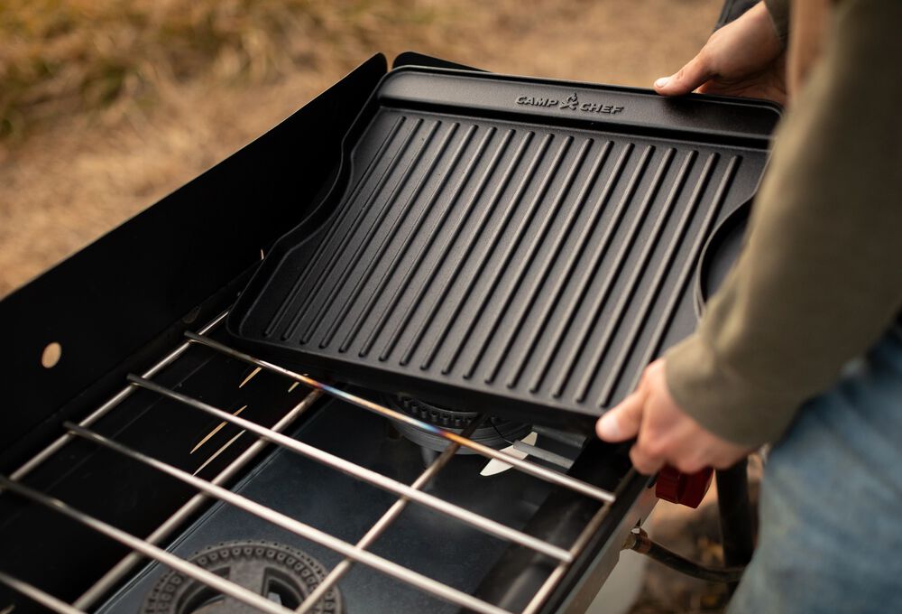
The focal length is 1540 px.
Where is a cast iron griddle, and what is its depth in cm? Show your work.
Location: (508, 238)
Opposite edges: (228, 324), (765, 162)
Apparent size = √((765 - 228)² + (324 - 162)²) = 561 px
Physical size ≈ 42.2 cm
Distance from the camera = focal length · physical size / apparent size = 1540 · 42.2 / 561 = 115.8 cm
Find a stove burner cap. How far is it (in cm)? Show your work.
Location: (453, 423)
Opposite edges: (388, 404), (527, 434)
Apparent size = √((527 - 388)² + (434 - 404)²) = 142 px
Physical size ≈ 10.9 cm
Distance from the camera = focal length · physical size / apparent size = 1540 · 10.9 / 142 = 118.2 cm
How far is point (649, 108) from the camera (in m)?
1.213
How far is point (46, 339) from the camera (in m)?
1.051
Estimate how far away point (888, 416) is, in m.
0.929
